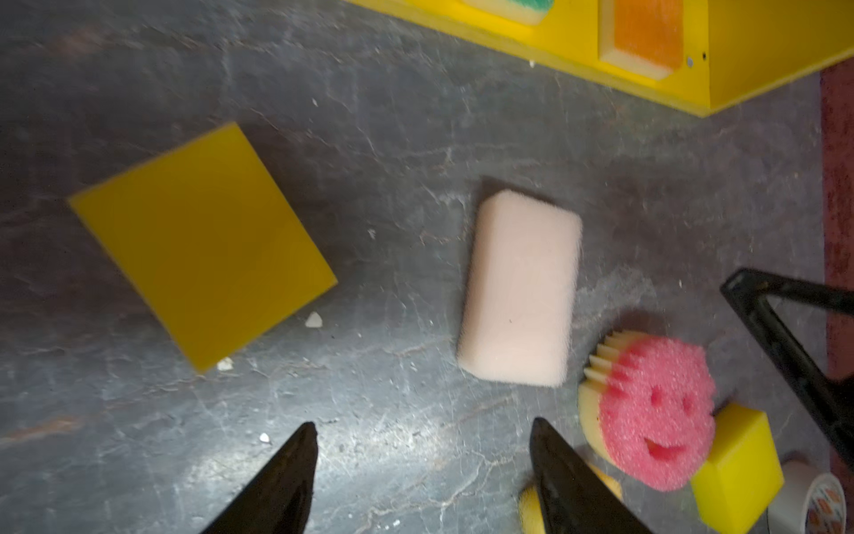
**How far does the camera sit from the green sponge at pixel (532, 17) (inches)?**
About 8.3 in.

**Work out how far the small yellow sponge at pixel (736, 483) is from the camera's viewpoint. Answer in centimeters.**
It's about 25.7 cm away.

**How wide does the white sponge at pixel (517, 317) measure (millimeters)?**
That'd be about 74 mm.

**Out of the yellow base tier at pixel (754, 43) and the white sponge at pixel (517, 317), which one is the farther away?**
That's the yellow base tier.

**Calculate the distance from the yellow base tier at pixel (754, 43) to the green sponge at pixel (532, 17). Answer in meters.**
I get 0.221 m.

